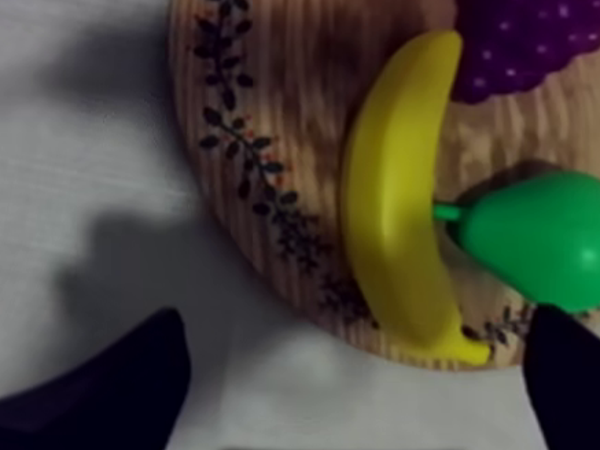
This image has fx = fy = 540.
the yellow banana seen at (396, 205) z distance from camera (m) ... 0.186
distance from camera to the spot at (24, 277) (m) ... 0.201
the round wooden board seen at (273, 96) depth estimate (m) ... 0.206
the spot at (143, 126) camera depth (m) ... 0.205
